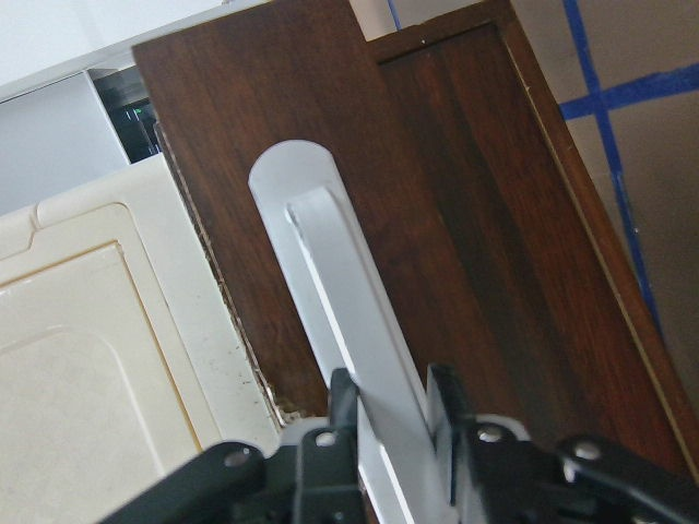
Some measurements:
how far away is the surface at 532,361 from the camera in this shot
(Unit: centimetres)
About 26.8 cm

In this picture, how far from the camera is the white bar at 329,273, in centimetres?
About 14.6 cm

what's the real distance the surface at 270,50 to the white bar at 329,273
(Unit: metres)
About 0.088 m

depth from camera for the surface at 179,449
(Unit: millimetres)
About 261 mm

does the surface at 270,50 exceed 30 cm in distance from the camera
No

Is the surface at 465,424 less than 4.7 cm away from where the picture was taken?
No

